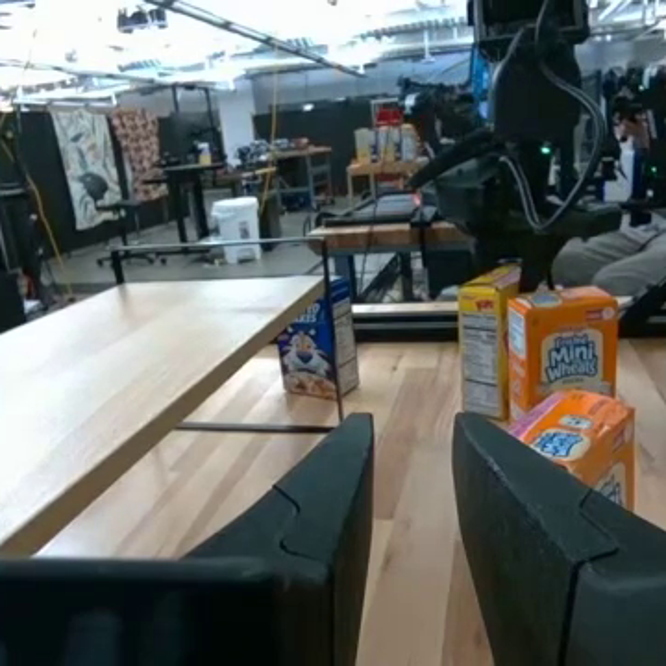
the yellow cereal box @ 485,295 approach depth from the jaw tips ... 15.1 inches
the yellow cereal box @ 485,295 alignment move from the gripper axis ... 3.5 inches right; 3.2 inches down
